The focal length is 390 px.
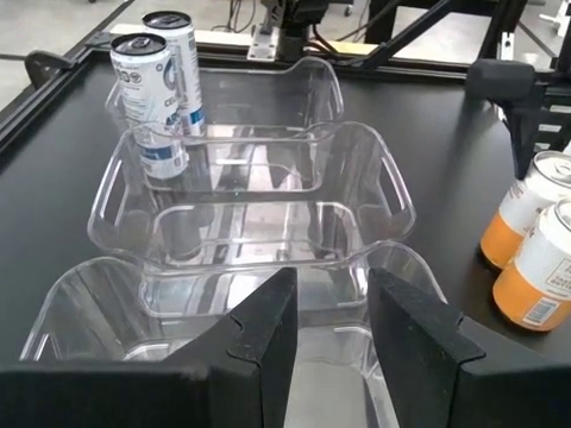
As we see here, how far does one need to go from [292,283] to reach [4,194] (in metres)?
0.501

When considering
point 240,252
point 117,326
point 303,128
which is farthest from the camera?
point 303,128

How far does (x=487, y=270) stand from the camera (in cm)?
40.3

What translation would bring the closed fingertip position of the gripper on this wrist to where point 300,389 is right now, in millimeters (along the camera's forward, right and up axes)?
(204, -3, -124)

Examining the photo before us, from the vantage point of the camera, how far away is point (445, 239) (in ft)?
1.429

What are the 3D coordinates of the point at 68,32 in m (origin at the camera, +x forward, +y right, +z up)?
(3.058, -1.679, 1.406)

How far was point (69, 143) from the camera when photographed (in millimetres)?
541

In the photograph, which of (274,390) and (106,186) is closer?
(274,390)

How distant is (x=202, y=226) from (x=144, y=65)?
17.4 centimetres

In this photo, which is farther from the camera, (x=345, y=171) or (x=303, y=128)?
(x=303, y=128)

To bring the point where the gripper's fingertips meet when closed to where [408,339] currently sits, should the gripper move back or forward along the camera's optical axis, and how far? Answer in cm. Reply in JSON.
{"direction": "back", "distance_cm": 3.4}

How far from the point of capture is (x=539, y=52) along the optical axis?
121.25 inches

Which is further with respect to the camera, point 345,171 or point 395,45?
point 395,45

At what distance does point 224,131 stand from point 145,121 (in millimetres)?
168

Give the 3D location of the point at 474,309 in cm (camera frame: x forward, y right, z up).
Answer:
(37.0, 18.7, -9.5)

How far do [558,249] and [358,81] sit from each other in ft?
1.670

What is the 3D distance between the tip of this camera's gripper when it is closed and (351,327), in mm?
259

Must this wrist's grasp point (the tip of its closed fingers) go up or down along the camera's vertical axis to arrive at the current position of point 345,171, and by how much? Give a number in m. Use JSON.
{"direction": "up", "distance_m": 0.069}

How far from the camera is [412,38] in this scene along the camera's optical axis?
668mm

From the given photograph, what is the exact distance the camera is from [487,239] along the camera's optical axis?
0.403 meters

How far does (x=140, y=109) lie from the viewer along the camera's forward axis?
0.412m

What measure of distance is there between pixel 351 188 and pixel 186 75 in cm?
23.4

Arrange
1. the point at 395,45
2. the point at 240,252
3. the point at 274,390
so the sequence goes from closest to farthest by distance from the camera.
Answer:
1. the point at 274,390
2. the point at 240,252
3. the point at 395,45

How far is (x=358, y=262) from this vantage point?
299mm

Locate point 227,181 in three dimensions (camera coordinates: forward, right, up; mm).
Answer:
(494, -72, 41)

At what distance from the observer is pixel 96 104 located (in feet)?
2.017

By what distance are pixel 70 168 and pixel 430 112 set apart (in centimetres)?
54.7
